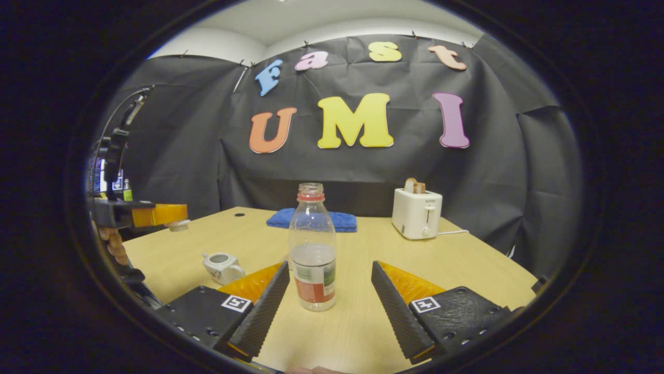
Q: Say the depth of pixel (212,277). (Unit: millimeters) Return JSON.
A: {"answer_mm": 210}
Q: distance from camera to pixel (467,216)? (Unit: millimeters) Return JSON.
A: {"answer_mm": 562}
Q: Find the distance between pixel (454,235) and pixel (212,277). (Unit: millimeters) Return JSON.
A: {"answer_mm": 708}
Q: What's the 3D distance pixel (409,84) to pixel (271,292)? (Unit: millimeters) Return JSON.
A: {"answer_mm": 940}
